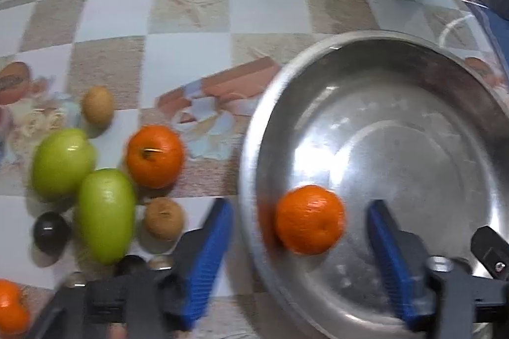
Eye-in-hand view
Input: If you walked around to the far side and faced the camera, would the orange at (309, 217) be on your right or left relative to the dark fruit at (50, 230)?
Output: Left
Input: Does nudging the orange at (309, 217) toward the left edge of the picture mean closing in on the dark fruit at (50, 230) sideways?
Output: Yes
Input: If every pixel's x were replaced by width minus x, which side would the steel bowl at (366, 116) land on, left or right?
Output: Left
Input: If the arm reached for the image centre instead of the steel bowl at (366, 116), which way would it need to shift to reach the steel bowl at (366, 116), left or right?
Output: Right
